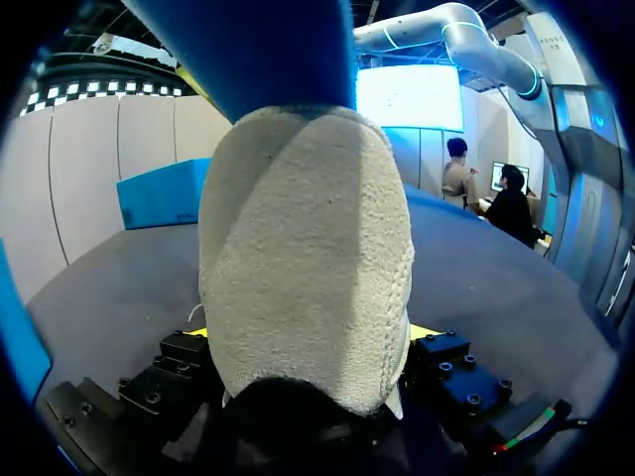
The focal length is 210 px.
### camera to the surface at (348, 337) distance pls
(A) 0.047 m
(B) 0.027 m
A

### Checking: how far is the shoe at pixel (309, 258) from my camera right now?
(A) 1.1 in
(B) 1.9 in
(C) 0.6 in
B

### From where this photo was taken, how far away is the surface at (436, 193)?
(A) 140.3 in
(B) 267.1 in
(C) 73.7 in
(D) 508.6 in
C

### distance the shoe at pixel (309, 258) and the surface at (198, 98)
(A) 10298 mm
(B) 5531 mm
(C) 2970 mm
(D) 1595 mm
C

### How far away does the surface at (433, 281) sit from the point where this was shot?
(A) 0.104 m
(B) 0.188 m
B

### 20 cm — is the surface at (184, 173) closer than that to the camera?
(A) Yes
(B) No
B

